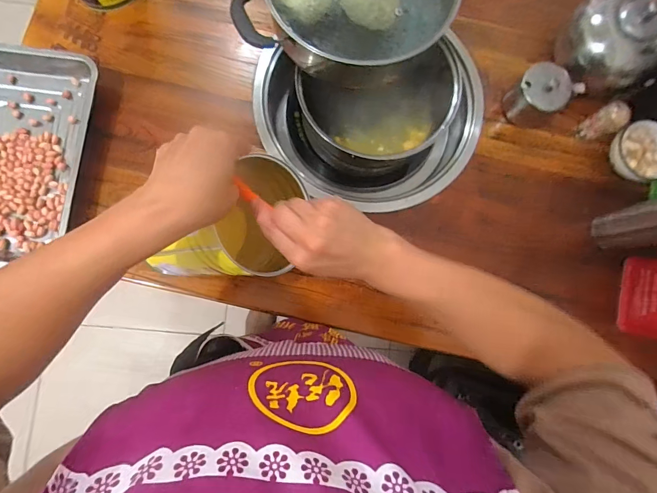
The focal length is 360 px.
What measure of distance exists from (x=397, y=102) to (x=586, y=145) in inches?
13.50

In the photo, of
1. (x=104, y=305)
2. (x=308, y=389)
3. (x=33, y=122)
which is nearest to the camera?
(x=308, y=389)

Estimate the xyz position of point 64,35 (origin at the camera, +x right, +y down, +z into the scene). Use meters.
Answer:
(-0.457, -0.364, 0.621)

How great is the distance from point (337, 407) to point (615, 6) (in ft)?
2.426

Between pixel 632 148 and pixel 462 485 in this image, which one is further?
pixel 632 148

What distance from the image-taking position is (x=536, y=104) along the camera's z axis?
0.608 m

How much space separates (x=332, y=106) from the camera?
24.07 inches

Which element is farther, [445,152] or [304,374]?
[445,152]

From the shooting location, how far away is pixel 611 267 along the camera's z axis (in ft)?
2.133

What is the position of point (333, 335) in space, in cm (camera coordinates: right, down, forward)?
(0.6, 12.5, 51.0)

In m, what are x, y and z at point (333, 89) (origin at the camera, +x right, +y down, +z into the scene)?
(0.007, -0.254, 0.596)

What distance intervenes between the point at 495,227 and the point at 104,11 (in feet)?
2.543

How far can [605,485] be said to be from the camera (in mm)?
217

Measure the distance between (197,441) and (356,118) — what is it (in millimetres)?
544

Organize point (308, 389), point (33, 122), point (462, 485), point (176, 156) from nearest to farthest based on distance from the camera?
1. point (462, 485)
2. point (308, 389)
3. point (176, 156)
4. point (33, 122)

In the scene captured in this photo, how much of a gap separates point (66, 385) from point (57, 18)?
3.359ft

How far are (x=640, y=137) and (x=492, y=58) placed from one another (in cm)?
27.6

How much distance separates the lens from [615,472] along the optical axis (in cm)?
22.3

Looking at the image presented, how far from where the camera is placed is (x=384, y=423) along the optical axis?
23.8cm

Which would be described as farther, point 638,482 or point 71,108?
point 71,108

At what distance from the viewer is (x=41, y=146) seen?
1.918 feet

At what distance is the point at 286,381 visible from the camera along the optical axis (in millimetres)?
262

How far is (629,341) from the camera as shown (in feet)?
2.012
